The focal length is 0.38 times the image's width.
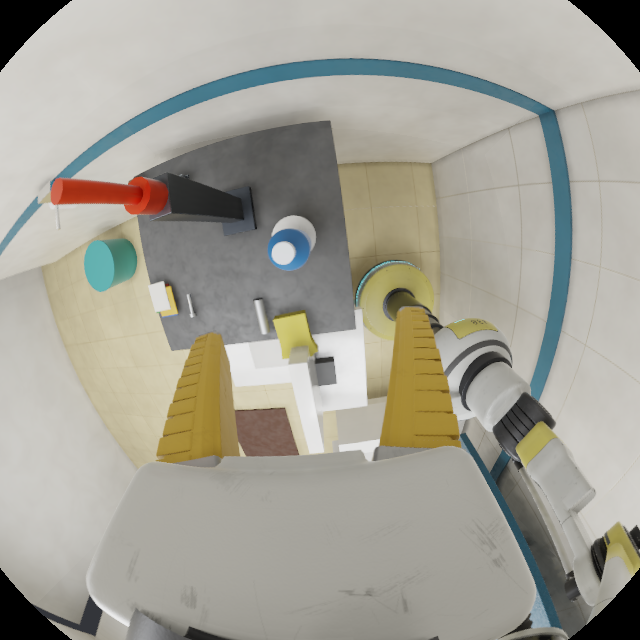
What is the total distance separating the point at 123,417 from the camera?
6.539 feet

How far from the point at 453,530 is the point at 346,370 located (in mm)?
897

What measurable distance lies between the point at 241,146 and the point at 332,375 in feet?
2.613

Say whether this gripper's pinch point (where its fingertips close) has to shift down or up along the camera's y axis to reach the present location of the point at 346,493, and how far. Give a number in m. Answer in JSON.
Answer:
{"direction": "down", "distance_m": 0.020}

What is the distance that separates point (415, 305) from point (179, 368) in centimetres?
178.7

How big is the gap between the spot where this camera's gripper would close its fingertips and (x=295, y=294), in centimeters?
51.8

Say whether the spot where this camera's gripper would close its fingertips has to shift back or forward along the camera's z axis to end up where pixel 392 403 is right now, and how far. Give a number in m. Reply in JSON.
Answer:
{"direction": "back", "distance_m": 0.091}

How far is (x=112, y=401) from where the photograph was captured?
1914 millimetres

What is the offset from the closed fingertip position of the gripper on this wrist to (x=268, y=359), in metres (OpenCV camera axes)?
(-0.233, 0.173, 0.946)

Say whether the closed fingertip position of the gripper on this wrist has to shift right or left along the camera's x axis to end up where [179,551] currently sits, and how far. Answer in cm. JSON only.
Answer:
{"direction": "left", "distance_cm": 1.8}

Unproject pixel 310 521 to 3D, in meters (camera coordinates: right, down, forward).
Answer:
(-0.002, 0.035, 0.032)

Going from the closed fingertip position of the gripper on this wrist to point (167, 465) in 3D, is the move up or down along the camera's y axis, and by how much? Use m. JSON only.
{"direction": "down", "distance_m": 0.025}

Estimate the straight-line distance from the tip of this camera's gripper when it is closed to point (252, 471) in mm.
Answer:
124

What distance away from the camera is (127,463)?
2233mm

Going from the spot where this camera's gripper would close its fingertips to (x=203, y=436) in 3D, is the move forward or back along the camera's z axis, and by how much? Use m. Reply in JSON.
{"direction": "back", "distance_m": 0.100}

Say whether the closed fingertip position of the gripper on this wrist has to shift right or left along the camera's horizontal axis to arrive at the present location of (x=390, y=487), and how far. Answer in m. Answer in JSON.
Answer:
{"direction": "right", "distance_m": 0.020}

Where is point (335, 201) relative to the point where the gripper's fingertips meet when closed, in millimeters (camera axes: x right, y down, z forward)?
(48, -322, 419)

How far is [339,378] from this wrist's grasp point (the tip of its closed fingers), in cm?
78.3

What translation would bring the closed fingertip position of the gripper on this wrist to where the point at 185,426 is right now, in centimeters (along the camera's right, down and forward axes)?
(-4.0, 2.6, -9.6)

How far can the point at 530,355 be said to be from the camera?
72.4 centimetres
